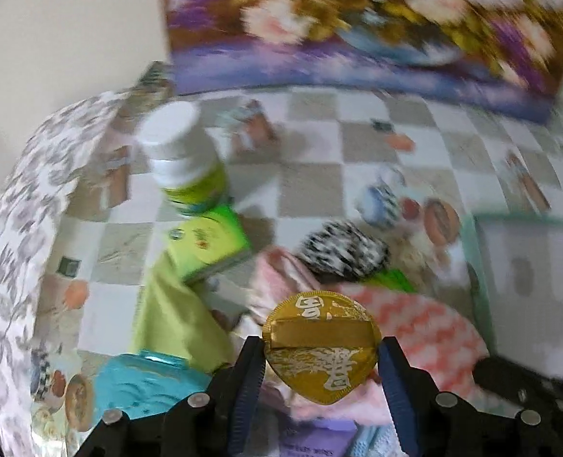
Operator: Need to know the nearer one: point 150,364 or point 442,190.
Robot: Point 150,364.
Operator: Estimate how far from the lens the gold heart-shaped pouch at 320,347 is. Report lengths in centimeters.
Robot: ~11.3 cm.
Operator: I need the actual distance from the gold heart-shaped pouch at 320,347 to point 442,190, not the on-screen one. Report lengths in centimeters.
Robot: ~23.3 cm.
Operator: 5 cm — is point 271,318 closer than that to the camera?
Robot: No.
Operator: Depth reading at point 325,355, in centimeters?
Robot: ~11.1 cm.
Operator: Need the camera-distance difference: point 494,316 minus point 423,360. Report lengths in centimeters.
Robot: ~5.0 cm.
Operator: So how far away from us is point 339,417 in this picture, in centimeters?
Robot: ~15.3 cm.
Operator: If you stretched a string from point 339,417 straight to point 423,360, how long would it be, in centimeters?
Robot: ~6.3 cm.
